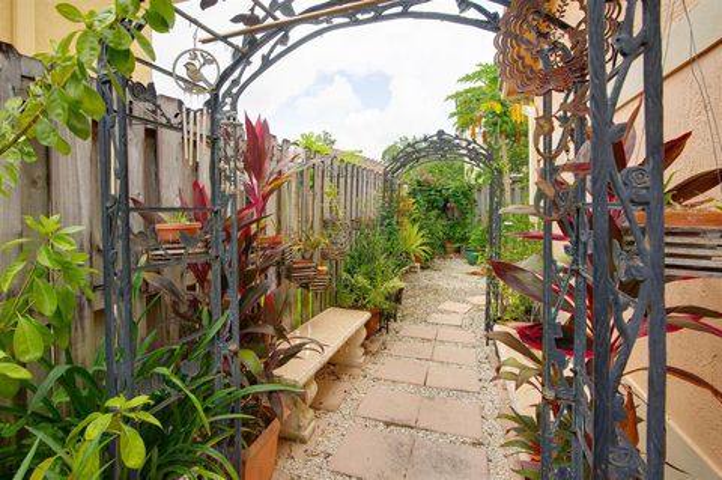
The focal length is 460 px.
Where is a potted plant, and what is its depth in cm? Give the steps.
Position in the image: (369, 277)
Edge pixels: (367, 336), (372, 230)
Apparent size = √((372 - 367)² + (336 - 230)²) = 106 px
True size ≈ 83.2 cm
Depth = focal length · true size / apparent size = 460 · 83.2 / 106 = 361.1 cm
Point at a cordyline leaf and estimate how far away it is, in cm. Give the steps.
Position in the image: (525, 282)
Edge pixels: (489, 261), (573, 310)
Apparent size = √((573 - 489)² + (310 - 261)²) = 97 px
True size ≈ 33.0 cm
Depth = focal length · true size / apparent size = 460 · 33.0 / 97 = 156.5 cm
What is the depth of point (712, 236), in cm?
113.1
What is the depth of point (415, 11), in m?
1.662
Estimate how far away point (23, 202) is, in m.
1.430
